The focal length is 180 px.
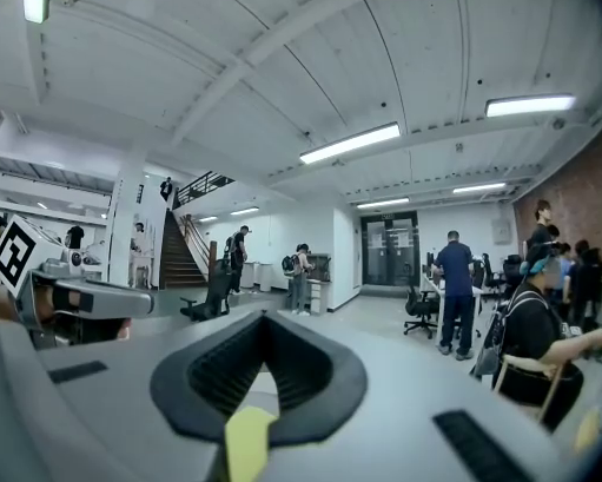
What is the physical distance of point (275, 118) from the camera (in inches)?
72.58

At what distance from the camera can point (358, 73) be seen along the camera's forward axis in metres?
1.260

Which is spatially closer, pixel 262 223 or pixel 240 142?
pixel 240 142

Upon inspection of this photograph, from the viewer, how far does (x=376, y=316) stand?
3.544 m

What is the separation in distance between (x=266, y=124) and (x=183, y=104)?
1.042 metres

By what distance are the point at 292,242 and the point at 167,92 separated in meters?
3.865

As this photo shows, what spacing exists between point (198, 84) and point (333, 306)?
4.382 meters

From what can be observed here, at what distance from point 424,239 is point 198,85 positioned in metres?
6.339

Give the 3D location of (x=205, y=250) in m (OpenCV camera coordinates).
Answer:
(-2.646, 0.300, 4.495)

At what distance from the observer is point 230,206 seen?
5085 mm

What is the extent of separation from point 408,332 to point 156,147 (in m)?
4.620

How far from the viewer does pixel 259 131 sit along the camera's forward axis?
205.5 centimetres

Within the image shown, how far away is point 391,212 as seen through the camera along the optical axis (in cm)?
567.1

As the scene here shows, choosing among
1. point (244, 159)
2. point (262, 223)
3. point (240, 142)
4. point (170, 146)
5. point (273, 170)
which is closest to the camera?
point (170, 146)

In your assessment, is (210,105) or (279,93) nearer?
(210,105)

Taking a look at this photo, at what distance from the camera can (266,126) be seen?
6.479 feet

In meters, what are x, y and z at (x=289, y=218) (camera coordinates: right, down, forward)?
(-0.302, -0.584, 4.608)

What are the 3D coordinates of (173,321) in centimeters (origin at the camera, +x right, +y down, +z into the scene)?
(-166.4, 113.8, 192.2)

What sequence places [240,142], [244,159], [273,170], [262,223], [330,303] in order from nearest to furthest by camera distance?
[240,142], [244,159], [273,170], [330,303], [262,223]

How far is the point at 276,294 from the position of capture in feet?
13.813

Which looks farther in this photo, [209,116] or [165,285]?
[165,285]

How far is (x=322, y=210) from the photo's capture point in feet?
13.632

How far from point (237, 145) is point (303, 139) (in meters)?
0.992
